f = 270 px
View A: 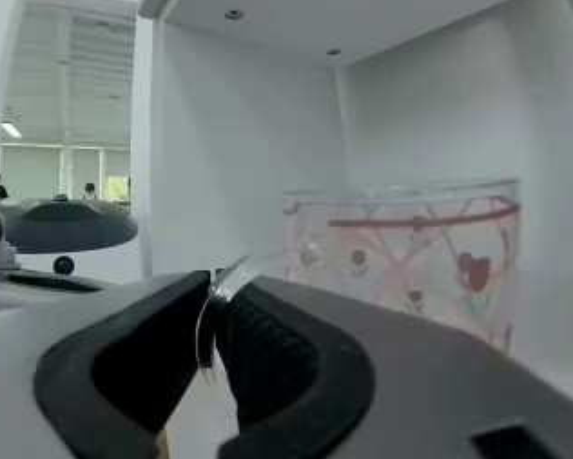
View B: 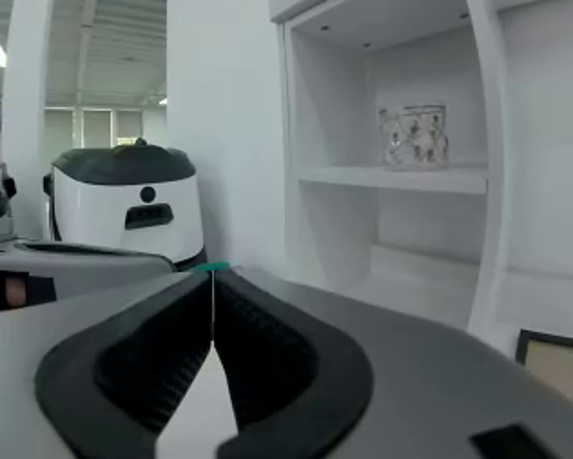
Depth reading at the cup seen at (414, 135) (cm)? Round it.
33 cm
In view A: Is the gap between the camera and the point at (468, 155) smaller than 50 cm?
yes
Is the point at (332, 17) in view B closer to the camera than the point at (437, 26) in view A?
no
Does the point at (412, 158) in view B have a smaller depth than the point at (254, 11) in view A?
no
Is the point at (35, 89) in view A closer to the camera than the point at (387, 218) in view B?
no
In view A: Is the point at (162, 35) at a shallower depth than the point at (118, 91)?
yes
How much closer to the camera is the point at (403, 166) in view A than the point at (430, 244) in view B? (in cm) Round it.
25 cm
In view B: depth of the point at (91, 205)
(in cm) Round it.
72 cm
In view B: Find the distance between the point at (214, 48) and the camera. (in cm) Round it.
94 cm
